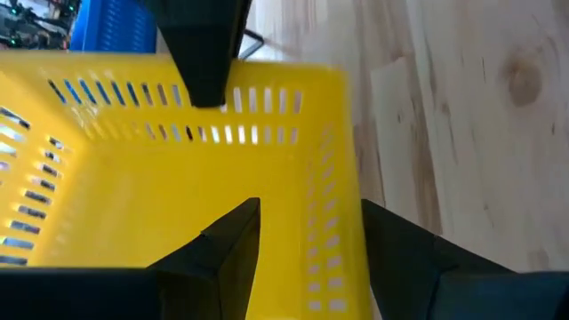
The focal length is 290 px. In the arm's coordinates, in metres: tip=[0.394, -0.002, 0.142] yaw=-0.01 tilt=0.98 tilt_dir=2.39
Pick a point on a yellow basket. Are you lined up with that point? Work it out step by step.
Yellow basket: at (131, 165)
Spot straight below the gripper: (457, 222)
Offset right in the image ≈ -0.101 m
Offset up in the image ≈ 0.030 m
Image right, in the arm's axes = (cos(yaw), sin(yaw)) = (cos(-0.01), sin(-0.01)) = (1.000, -0.010)
Image up, in the arm's axes = (-sin(yaw), cos(yaw)) = (0.010, 1.000)
Move = offset right × image right + offset up × image up = -0.101 × (1.000, -0.010) + 0.030 × (0.010, 1.000) = (-0.101, 0.031) m
Goal = tip + move = (0.394, -0.002) + (-0.101, 0.031) = (0.293, 0.029) m
Distance to move = √((-0.101)² + 0.031²) = 0.106 m
Lined up (within 0.02 m)? 0.106 ≥ 0.02, so no
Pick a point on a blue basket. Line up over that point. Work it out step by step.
Blue basket: at (116, 25)
Spot straight below the gripper: (457, 222)
Offset right in the image ≈ -0.221 m
Offset up in the image ≈ 0.198 m
Image right, in the arm's axes = (cos(yaw), sin(yaw)) = (cos(-0.01), sin(-0.01)) = (1.000, -0.010)
Image up, in the arm's axes = (-sin(yaw), cos(yaw)) = (0.010, 1.000)
Move = offset right × image right + offset up × image up = -0.221 × (1.000, -0.010) + 0.198 × (0.010, 1.000) = (-0.219, 0.200) m
Goal = tip + move = (0.394, -0.002) + (-0.219, 0.200) = (0.175, 0.198) m
Distance to move = √((-0.219)² + 0.200²) = 0.297 m
Lined up before the move (within 0.02 m)? 0.297 ≥ 0.02, so no
